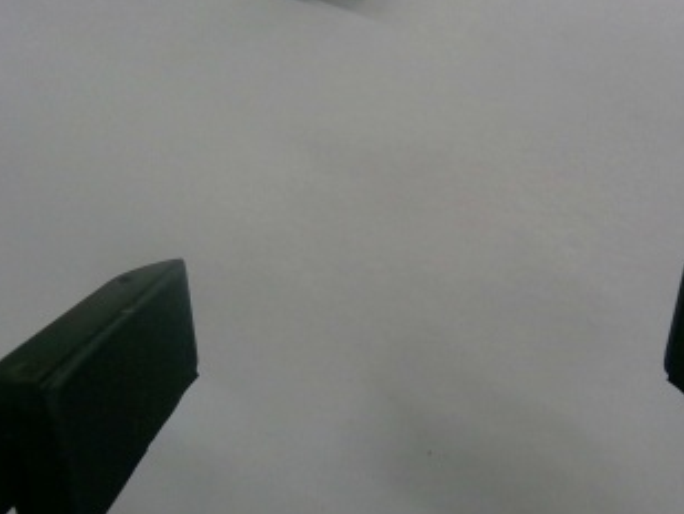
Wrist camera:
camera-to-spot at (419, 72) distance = 22.7 cm
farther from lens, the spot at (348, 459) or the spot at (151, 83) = the spot at (151, 83)
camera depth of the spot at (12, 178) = 20.4 cm
